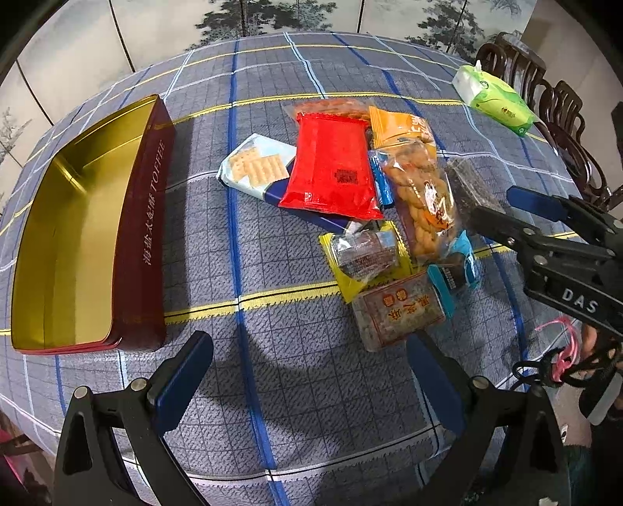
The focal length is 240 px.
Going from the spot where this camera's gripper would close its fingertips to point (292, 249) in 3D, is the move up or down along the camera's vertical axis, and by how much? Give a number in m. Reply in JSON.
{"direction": "up", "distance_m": 0.045}

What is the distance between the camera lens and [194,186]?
173 mm

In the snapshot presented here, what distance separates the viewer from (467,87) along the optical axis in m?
0.238

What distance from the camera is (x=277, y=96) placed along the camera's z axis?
0.223 metres

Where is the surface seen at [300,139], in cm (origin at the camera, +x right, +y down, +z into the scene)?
(-0.7, -9.1, 15.8)

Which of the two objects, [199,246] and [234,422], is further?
[199,246]

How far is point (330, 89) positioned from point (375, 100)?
0.055 m

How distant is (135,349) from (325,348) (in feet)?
0.381

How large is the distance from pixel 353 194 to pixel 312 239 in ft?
0.134

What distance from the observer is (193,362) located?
0.285 ft

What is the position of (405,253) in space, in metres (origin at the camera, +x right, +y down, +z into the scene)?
(0.065, -0.007, 0.155)

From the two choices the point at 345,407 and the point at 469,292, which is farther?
the point at 469,292

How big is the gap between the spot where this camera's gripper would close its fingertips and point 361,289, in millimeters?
36

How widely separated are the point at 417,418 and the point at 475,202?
155mm

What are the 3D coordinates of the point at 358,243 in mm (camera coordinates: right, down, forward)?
(28, -12, 138)

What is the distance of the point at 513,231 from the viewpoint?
0.100 m

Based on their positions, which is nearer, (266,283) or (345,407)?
(345,407)

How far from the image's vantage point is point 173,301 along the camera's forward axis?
0.141 m

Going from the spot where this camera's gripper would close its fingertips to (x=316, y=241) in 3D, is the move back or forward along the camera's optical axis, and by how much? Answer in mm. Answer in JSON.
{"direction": "forward", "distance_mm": 28}

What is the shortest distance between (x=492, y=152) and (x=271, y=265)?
0.298 meters

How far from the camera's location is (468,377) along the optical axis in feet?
0.216

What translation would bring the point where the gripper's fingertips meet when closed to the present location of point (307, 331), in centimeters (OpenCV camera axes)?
(-0.2, 0.5, 0.7)

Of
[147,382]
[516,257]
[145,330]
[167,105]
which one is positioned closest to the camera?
[147,382]

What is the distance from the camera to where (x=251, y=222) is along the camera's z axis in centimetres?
16.1

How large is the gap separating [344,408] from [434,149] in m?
0.209

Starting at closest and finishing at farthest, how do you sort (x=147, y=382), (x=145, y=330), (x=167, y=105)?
1. (x=147, y=382)
2. (x=145, y=330)
3. (x=167, y=105)

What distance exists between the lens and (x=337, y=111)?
0.611 feet
